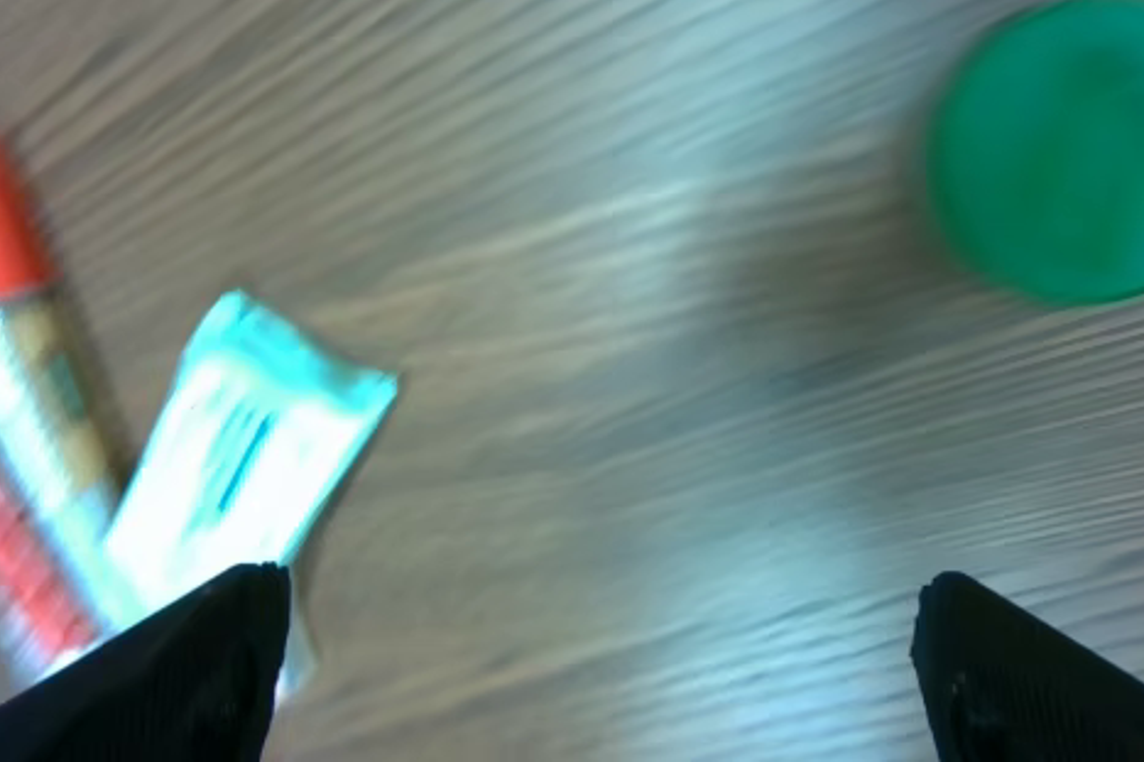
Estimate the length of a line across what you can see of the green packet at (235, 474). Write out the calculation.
Physical size ~ 7.0 cm
Opposite edges: (156, 431), (315, 518)
Size in pixels = sqrt((315 - 156)**2 + (518 - 431)**2) = 181 px
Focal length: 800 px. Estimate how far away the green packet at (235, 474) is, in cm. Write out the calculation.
Depth = focal length * physical size / size in pixels = 800 * 7.0 / 181 = 30.9 cm
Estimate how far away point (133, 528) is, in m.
0.312
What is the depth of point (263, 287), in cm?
31.1
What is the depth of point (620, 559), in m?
0.305
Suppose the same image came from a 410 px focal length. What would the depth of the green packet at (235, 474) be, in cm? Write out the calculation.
Depth = focal length * physical size / size in pixels = 410 * 7.0 / 181 = 15.9 cm
